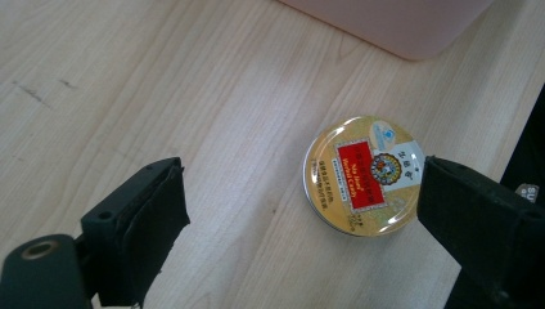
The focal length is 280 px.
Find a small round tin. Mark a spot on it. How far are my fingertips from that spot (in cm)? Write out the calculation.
Where the fingertips would meet: at (296, 173), depth ≈ 11.4 cm
Small round tin: at (363, 175), depth ≈ 15.9 cm
Ahead = object depth - fingertip depth = 15.9 - 11.4 = 4.5 cm
Right of the fingertips ≈ 4.2 cm
Down from the fingertips ≈ 0.5 cm
Total distance = √(ahead² + right² + down²) = √(4.5² + 4.2² + 0.5²) = 6.2 cm
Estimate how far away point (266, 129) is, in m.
0.193
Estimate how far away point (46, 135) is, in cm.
20.3
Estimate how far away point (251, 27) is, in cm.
20.7
